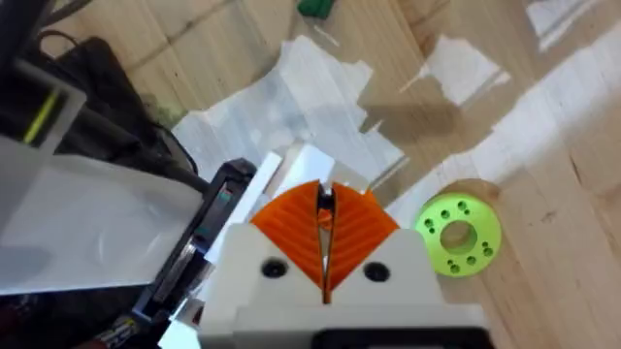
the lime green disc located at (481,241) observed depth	36.5 centimetres
